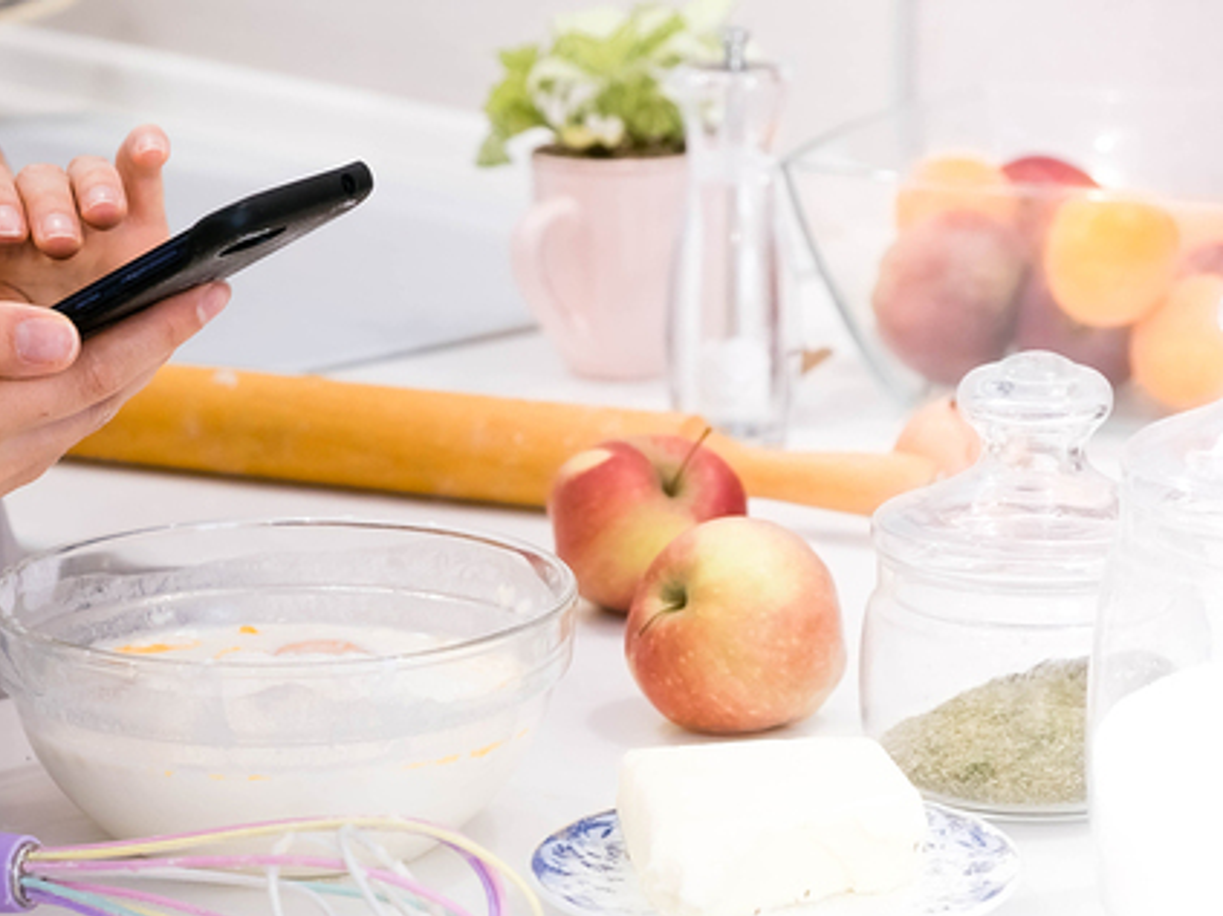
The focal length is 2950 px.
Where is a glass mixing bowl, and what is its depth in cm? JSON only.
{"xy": [284, 671], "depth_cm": 104.0}
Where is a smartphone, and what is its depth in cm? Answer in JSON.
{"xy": [218, 247], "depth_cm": 105.4}
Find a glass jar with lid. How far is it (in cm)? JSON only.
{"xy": [996, 602], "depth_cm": 113.1}
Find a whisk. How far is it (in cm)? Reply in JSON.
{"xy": [276, 874], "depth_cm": 97.6}
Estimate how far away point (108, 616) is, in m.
1.22
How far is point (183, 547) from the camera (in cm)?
123.7
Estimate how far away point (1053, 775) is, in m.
1.12
